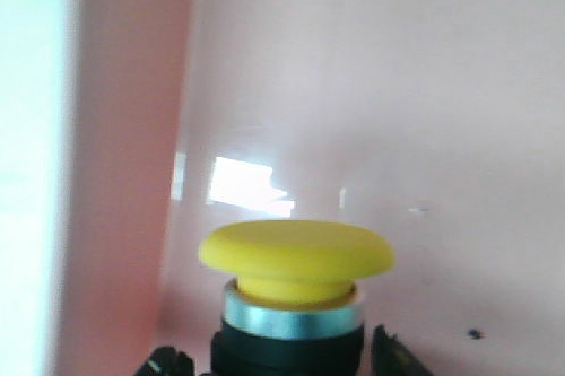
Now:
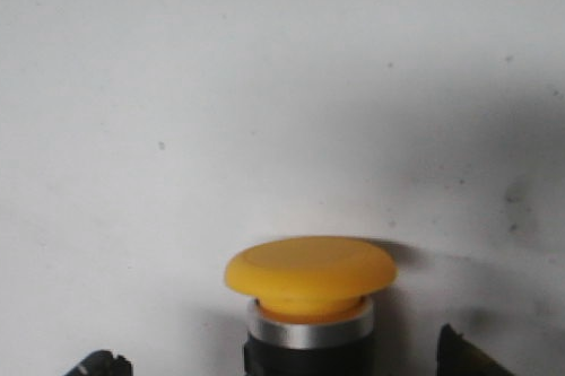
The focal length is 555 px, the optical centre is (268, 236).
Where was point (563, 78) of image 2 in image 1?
out of view
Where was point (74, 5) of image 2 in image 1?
out of view
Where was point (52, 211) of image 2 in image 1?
out of view
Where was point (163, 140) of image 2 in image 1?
out of view
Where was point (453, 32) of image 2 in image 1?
out of view
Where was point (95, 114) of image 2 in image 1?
out of view
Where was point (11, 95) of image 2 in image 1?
out of view
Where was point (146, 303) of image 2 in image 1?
out of view
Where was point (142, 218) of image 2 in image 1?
out of view
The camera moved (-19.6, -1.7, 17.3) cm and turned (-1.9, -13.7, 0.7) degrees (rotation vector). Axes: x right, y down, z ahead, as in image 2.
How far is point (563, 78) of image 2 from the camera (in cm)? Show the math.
In image 1: out of view, so can't triangulate
Estimated depth ≈ 12.0 cm
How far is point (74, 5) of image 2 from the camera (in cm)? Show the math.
In image 1: out of view, so can't triangulate
Estimated depth ≈ 15.0 cm
